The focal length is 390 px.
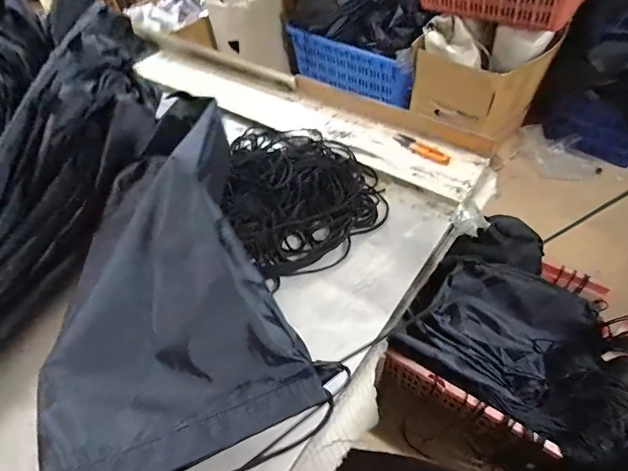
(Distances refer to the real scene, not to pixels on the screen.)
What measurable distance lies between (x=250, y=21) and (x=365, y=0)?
1.536 ft

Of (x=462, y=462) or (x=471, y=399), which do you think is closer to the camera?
(x=471, y=399)

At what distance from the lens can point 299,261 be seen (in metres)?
0.51

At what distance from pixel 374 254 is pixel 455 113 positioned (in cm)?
107.4

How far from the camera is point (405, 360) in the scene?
837mm

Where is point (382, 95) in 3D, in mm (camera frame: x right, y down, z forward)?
(282, -569, 1608)

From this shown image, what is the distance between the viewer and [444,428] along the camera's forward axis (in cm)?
95.2

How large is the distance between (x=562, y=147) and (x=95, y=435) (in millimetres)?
1715

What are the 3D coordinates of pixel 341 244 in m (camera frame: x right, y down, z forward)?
(0.037, 0.013, 0.521)

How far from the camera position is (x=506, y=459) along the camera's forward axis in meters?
0.93

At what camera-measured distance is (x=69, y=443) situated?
13.01 inches

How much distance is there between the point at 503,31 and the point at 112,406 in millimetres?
1535

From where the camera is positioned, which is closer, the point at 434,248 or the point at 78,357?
the point at 78,357

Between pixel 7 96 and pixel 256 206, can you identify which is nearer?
pixel 256 206

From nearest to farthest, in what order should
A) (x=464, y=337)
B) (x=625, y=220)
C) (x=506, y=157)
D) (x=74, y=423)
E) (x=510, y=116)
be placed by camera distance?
(x=74, y=423) < (x=464, y=337) < (x=625, y=220) < (x=510, y=116) < (x=506, y=157)

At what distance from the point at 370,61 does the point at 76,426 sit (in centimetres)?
150.7

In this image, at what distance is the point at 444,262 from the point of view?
86.9 cm

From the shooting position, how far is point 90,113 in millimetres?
529

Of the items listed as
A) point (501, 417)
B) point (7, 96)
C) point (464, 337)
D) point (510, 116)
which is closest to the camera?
point (7, 96)

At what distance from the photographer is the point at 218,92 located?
2.525 ft

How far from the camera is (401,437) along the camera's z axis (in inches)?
38.65

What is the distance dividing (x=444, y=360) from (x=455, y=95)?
962 millimetres

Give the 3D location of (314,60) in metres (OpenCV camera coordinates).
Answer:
(0.007, -0.746, 1.695)
